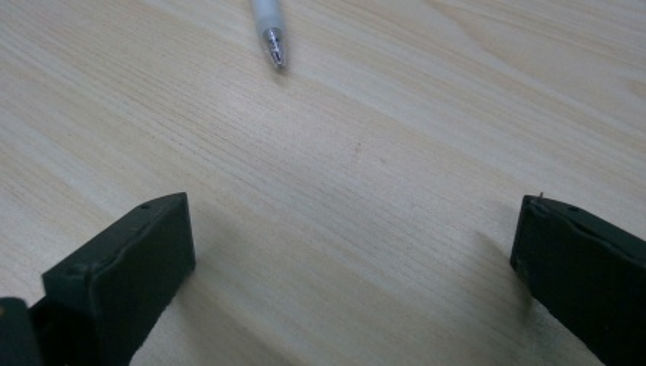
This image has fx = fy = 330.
Operator: Please estimate how far the spot at pixel (230, 81) lies from the spot at pixel (534, 185). I need it in cm.
Robot: 11.7 cm
Operator: Quick check: how far is the spot at pixel (290, 224) from the spot at pixel (76, 226)? I need it in cm.
Robot: 6.8 cm
Operator: How far back from the lens is the spot at pixel (290, 224)? I need it in cm.
Robot: 10.5 cm
Operator: The spot at pixel (98, 121) is how far from the camera? I need it in cm.
Robot: 12.2 cm
Operator: Give me the range from the camera to the spot at pixel (230, 81). I need it in cm.
Robot: 13.1 cm
